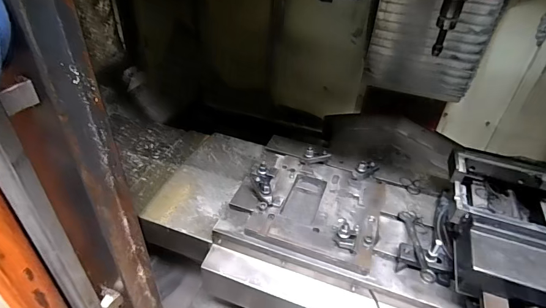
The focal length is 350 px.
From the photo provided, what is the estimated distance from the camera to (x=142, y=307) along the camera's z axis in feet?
2.112

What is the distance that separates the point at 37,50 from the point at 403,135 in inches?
62.86

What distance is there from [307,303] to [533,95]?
48.18 inches

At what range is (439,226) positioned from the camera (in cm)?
96.4

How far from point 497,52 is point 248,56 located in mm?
1089

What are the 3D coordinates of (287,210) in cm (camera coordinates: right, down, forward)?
(4.1, 16.1, 101.5)

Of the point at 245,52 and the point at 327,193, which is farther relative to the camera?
the point at 245,52

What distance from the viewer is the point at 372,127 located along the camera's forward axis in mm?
1729

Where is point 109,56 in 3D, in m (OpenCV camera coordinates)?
(-0.660, -0.395, 1.431)

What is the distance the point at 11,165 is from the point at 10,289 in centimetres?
31.1

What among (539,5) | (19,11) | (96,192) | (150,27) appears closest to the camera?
(19,11)

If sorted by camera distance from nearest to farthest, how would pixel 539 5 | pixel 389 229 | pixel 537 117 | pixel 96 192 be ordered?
1. pixel 96 192
2. pixel 389 229
3. pixel 539 5
4. pixel 537 117

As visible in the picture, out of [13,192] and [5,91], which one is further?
[13,192]

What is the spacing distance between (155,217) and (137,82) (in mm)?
801

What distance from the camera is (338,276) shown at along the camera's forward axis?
0.881m

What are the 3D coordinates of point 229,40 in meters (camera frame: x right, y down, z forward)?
(-0.216, -0.568, 1.767)

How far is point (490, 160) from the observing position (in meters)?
0.924

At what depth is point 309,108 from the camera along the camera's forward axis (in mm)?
1826

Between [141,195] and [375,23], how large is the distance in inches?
43.19

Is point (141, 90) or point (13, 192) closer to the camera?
point (13, 192)

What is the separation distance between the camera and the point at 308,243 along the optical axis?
2.979 feet

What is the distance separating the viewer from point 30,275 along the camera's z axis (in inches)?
22.63

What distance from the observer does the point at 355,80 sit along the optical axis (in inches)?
65.19
